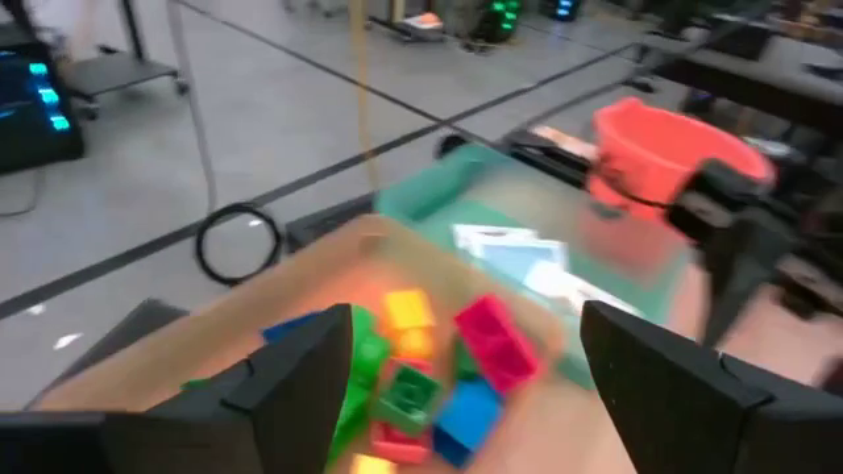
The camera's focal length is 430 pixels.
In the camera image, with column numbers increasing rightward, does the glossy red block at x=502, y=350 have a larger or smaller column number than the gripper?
Larger
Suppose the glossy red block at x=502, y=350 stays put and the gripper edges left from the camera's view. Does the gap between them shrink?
No
